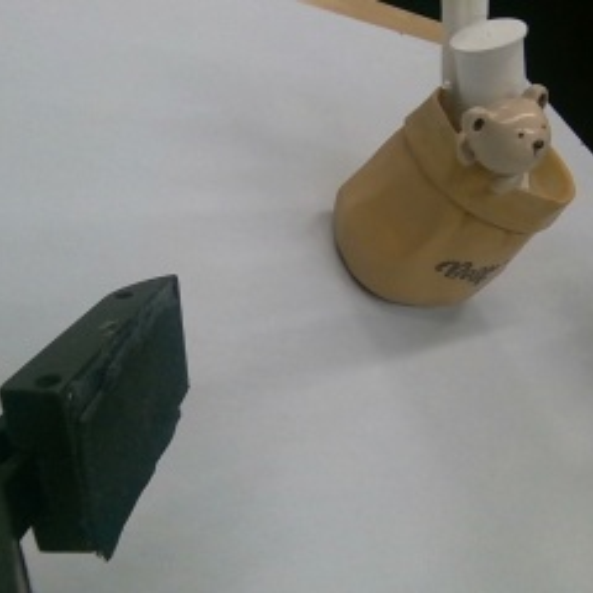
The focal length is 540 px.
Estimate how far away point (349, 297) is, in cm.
23.8
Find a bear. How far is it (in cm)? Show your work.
Pixel: (505, 134)
Edge pixels: (504, 100), (504, 191)
Size in pixels = 191 - 100 = 91 px
True size ≈ 3.2 cm
Depth = focal length · true size / size in pixels = 540 · 3.2 / 91 = 19.0 cm
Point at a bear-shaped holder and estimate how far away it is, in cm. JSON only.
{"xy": [431, 231], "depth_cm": 21.5}
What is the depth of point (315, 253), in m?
0.244
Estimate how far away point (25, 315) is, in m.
0.159
